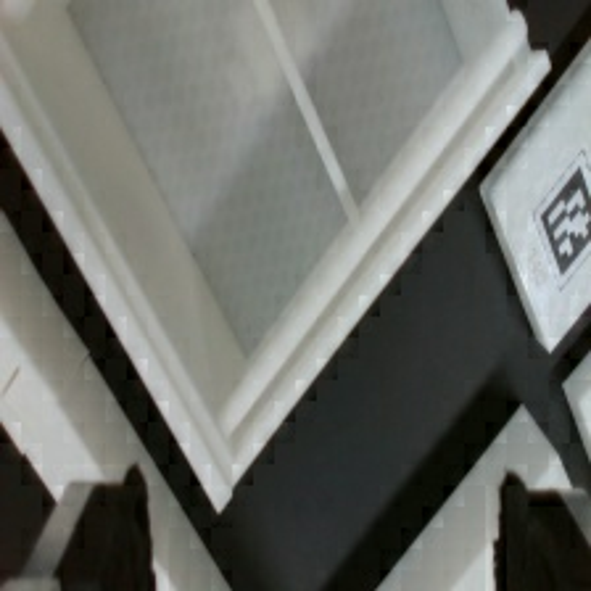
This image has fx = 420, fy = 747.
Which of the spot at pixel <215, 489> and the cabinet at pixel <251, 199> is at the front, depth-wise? the spot at pixel <215, 489>
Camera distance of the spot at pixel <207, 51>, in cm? ~17.8 cm
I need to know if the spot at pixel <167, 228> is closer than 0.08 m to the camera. no
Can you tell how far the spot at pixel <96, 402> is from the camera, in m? ~0.184 m
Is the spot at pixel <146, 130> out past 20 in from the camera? no
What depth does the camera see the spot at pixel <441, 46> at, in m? ~0.182 m
